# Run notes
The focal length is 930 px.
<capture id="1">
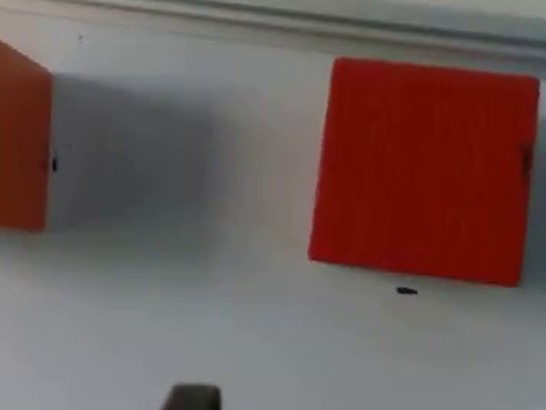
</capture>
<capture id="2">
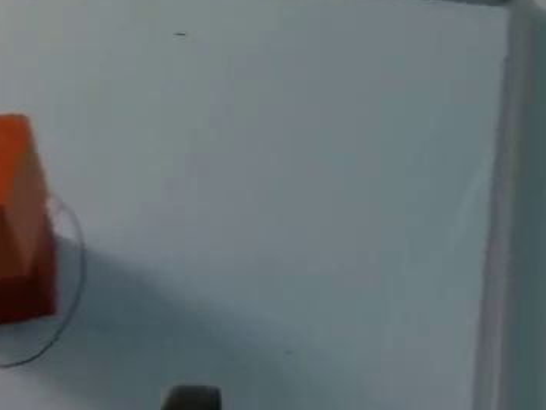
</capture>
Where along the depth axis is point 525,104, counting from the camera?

roughly 21.3 inches

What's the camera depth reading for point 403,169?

roughly 19.9 inches

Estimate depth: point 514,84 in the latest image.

roughly 21.5 inches

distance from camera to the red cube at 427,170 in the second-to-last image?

roughly 8.0 inches

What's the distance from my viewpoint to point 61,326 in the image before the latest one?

roughly 10.5 inches

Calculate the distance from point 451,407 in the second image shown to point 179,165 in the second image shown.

roughly 7.7 inches

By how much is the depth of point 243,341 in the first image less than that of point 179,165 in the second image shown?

9.9 inches

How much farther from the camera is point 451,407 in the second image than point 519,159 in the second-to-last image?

8.3 inches

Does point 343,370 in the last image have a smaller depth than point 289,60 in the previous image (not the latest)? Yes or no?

no

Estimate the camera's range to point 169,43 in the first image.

roughly 10.5 inches

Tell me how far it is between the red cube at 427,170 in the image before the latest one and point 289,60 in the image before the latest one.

roughly 2.9 inches

